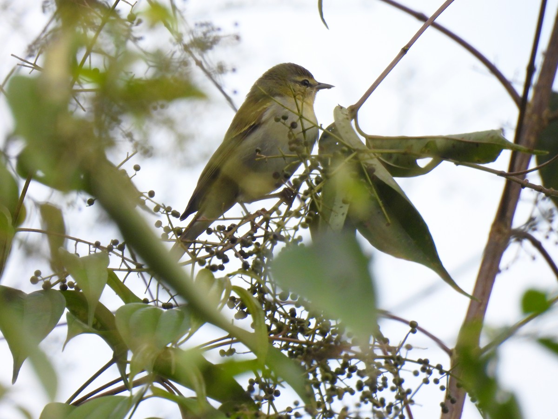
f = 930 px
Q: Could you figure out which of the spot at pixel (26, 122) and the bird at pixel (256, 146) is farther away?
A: bird at pixel (256, 146)
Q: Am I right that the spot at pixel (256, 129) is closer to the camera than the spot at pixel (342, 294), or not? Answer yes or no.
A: No
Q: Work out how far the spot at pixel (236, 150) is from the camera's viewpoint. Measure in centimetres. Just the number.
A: 47.6
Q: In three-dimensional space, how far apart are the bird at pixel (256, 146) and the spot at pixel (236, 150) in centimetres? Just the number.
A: 1.1
